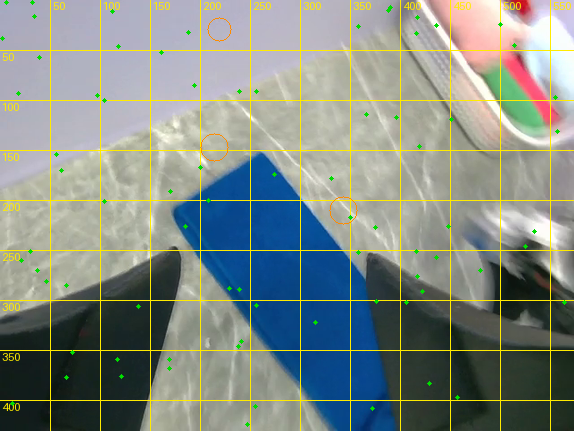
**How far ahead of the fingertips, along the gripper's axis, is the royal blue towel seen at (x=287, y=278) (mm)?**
140

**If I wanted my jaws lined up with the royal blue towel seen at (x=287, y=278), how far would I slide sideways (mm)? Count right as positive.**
+6

